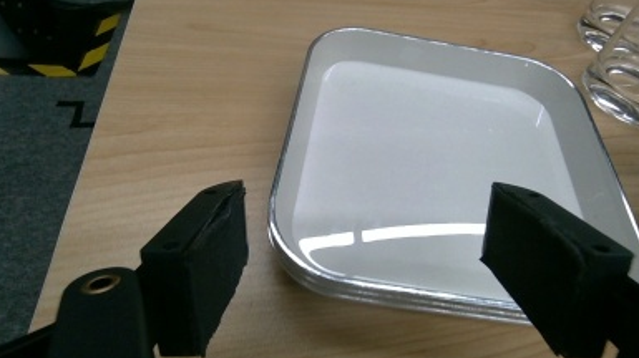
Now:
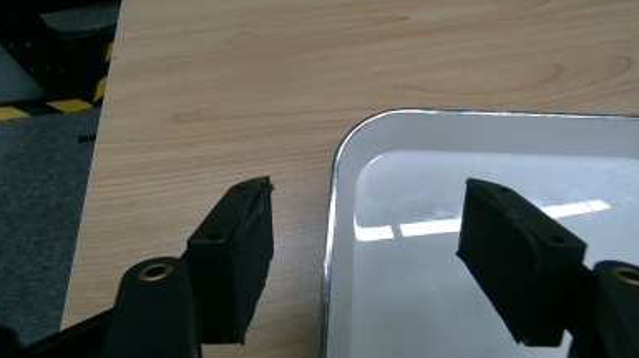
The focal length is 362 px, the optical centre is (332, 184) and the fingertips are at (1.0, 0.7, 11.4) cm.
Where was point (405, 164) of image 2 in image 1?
[358, 74]
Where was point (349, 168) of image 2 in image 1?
[315, 70]
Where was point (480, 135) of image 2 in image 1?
[414, 57]
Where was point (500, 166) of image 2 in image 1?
[427, 84]
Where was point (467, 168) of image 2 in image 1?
[403, 83]
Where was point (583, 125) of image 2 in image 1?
[486, 58]
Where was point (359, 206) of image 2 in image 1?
[322, 100]
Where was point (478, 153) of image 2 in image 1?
[413, 73]
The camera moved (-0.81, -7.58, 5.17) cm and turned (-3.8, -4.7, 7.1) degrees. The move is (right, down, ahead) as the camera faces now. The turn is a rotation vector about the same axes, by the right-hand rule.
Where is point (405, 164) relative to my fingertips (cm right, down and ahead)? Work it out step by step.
Same point in image 1: (358, 74)
Lens distortion: small
Without the rotation = (358, 74) rotated by (3.8, 4.7, -7.1) degrees = (373, 42)
Shift in y = 42 − 164 = -122 px
Pixels from centre = 42 − 184 = -142 px
Depth = (focal length × move down − pixels from centre × move ahead) / shift = (362 × (-7.58) − (-142) × 5.17) / (-122) = (-2743.96 − (-734.14)) / (-122) = -2009.82 / (-122) = 16.5 cm
Right of the camera = (x − centre x) × depth / focal length = (405 − 332) × 16.5 / 362 = 3.3 cm
Down from the camera = (y − centre y) × depth / focal length = (164 − 184) × 16.5 / 362 = -0.9 cm
Offset = (right, down, depth) − fingertips = (3.3, -0.9, 16.5) − (1.0, 0.7, 11.4) = (2.3, -1.6, 5.1) cm
If I closed now, would that point be between the fingertips? no
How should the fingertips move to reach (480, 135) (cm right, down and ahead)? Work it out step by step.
Same point in image 1: (414, 57)
Lens distortion: small
Without the rotation = (414, 57) rotated by (3.8, 4.7, -7.1) degrees = (430, 15)
Shift in y = 15 − 135 = -120 px
Pixels from centre = 15 − 184 = -169 px
Depth = (focal length × move down − pixels from centre × move ahead) / shift = (362 × (-7.58) − (-169) × 5.17) / (-120) = (-2743.96 − (-873.73)) / (-120) = -1870.23 / (-120) = 15.6 cm
Right of the camera = (x − centre x) × depth / focal length = (480 − 332) × 15.6 / 362 = 6.4 cm
Down from the camera = (y − centre y) × depth / focal length = (135 − 184) × 15.6 / 362 = -2.1 cm
Offset = (right, down, depth) − fingertips = (6.4, -2.1, 15.6) − (1.0, 0.7, 11.4) = (5.4, -2.8, 4.2) cm
If I closed now, would that point be between the fingertips? no
